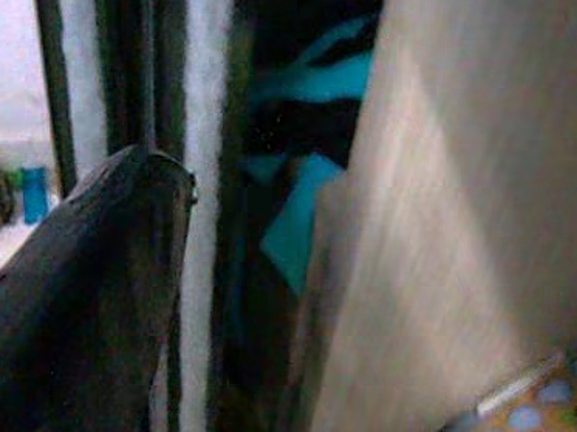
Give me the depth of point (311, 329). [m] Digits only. 0.446
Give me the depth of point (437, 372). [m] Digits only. 0.533
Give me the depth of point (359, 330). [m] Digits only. 0.433
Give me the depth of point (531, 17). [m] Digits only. 0.286
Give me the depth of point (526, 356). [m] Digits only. 0.593
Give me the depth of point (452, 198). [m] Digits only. 0.367
